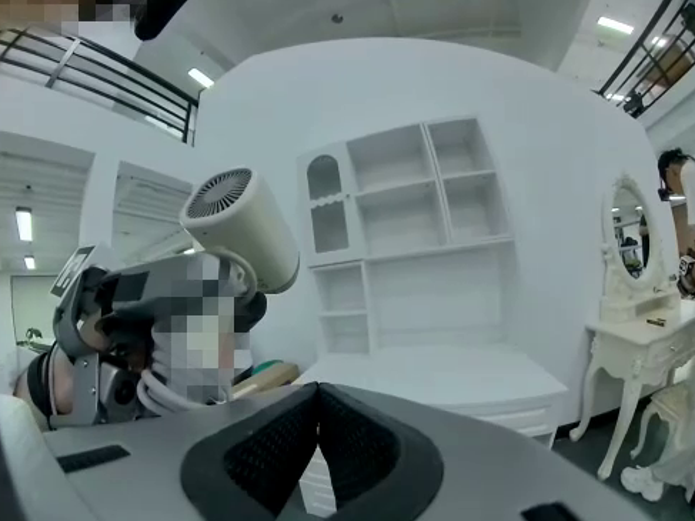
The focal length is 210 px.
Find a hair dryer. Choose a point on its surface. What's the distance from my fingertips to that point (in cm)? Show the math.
Where the fingertips would meet: at (307, 383), depth ≈ 10.7 cm
Hair dryer: at (239, 227), depth ≈ 14.2 cm
Ahead = object depth − fingertip depth = 14.2 − 10.7 = 3.5 cm
Right of the fingertips ≈ -5.0 cm
Down from the fingertips ≈ -9.1 cm
Total distance = √(ahead² + right² + down²) = √(3.5² + (-5.0)² + (-9.1)²) = 11.0 cm
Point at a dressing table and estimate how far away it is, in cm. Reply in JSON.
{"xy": [435, 378], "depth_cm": 75.3}
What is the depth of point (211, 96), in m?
1.890
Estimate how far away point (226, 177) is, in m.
0.156
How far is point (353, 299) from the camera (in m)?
1.269
